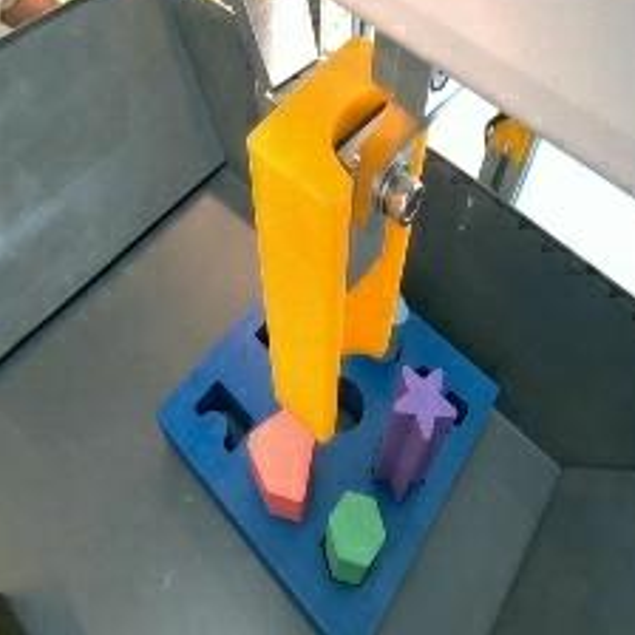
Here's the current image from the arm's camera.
<question>What margin of depth does the spot at pixel (443, 330) have over the spot at pixel (350, 185)? Answer in millimeters. Just the number.</question>
<answer>373</answer>
<question>Camera-to-spot at pixel (409, 267) range? Answer in millimeters. Just the number.</question>
<answer>488</answer>
<question>Note to self: check how much farther the spot at pixel (80, 403) is from the camera than the spot at pixel (242, 449). Answer in millimeters. Just the number.</question>
<answer>65</answer>
<question>What's the camera depth reading for the spot at pixel (585, 486)? Answer in millimeters. Just the number.</question>
<answer>413</answer>
<question>How far is the spot at pixel (602, 486) from where the picture was taken? Answer in millimeters. Just the number.</question>
<answer>402</answer>
<question>Give an estimate of the distance between the spot at pixel (80, 403) and the spot at pixel (242, 449). Answer in millimeters. Just the number.</question>
<answer>193</answer>
